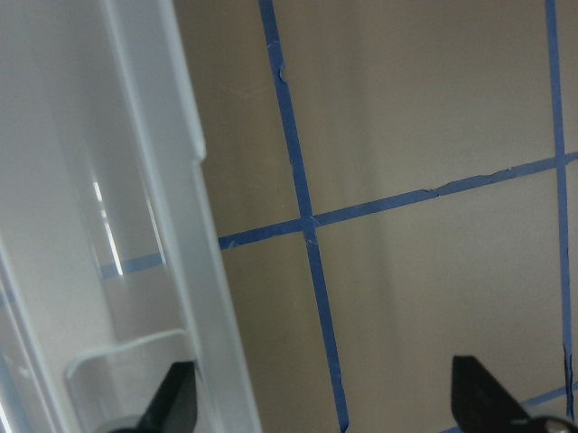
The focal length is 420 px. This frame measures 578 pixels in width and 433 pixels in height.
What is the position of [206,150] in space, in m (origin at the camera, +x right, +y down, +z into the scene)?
(-0.061, -0.048, 0.304)

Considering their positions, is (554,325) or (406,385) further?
(554,325)

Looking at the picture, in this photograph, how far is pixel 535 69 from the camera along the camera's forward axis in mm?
348

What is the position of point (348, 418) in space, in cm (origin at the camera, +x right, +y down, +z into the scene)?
(5.1, 18.0, 37.5)

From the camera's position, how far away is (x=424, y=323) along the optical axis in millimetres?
373

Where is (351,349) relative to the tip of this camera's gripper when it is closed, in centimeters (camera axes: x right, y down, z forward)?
(4.1, 5.7, 20.2)

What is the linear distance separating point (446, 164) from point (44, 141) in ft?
0.987

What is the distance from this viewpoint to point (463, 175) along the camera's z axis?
1.158 feet

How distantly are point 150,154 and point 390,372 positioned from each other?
27.4 centimetres

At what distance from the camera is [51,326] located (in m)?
0.304

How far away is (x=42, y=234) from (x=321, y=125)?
21.3 cm

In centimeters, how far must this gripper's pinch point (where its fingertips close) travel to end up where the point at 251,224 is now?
17.5

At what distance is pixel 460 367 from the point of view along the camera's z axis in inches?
5.46

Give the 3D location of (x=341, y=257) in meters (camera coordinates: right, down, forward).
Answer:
(0.042, 0.034, 0.343)

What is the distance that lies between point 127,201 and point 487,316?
1.070ft

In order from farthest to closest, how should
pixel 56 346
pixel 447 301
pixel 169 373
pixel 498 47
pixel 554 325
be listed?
pixel 554 325 > pixel 447 301 > pixel 498 47 > pixel 56 346 > pixel 169 373

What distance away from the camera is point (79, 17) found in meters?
0.270

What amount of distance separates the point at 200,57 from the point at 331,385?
285 mm

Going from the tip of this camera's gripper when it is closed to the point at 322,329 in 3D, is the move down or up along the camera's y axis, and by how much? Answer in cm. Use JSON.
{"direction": "down", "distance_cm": 3.7}

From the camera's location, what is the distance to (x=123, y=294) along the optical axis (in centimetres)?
31.1

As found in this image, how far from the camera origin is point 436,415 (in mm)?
397

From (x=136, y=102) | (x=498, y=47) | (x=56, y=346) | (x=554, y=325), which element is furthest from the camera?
(x=554, y=325)

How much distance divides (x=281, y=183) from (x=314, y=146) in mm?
38

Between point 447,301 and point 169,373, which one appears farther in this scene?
point 447,301

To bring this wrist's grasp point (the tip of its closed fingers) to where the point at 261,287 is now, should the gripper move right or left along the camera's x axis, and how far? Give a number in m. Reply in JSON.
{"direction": "left", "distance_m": 0.035}

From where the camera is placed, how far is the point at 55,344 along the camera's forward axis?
307mm

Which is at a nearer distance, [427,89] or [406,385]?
[427,89]
